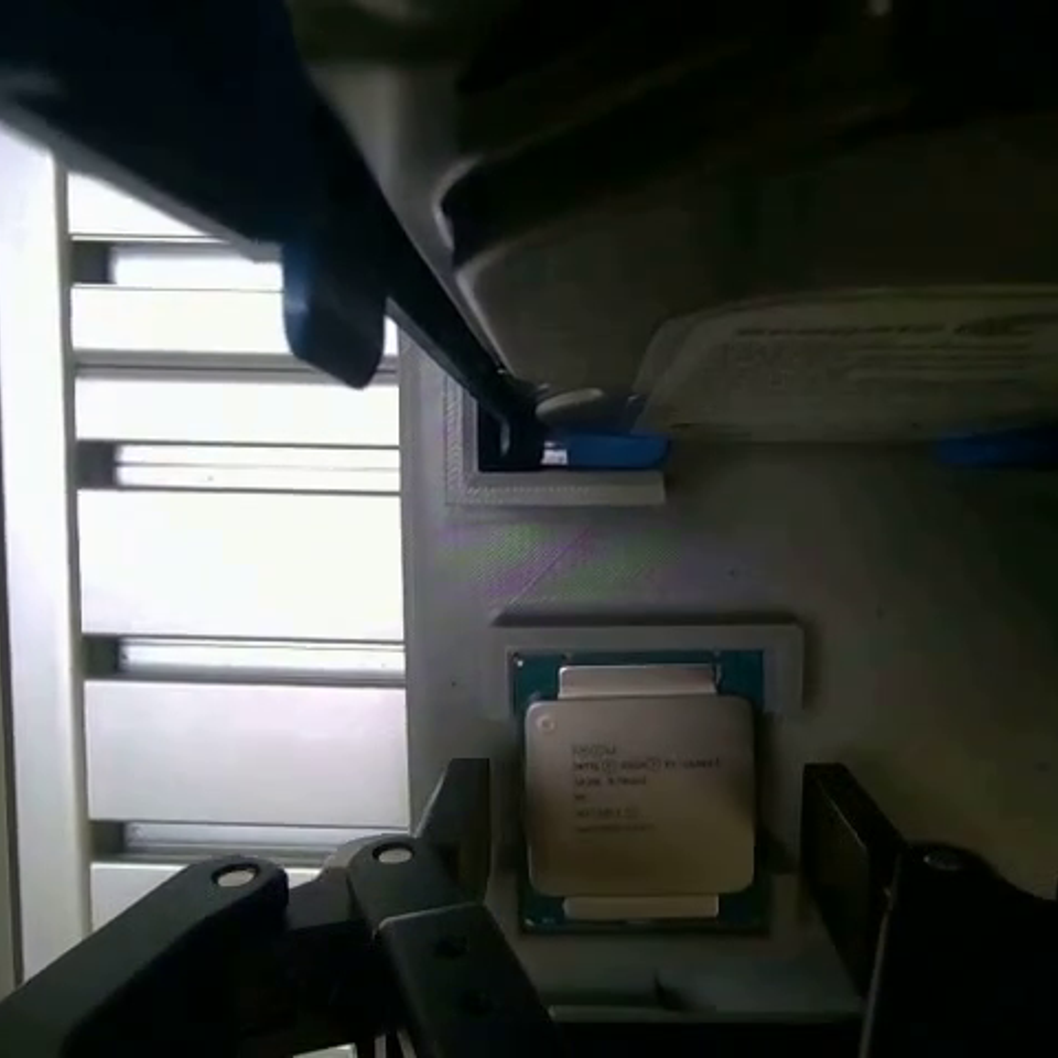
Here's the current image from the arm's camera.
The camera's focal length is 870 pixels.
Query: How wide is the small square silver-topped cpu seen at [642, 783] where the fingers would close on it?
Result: About 4.2 centimeters across.
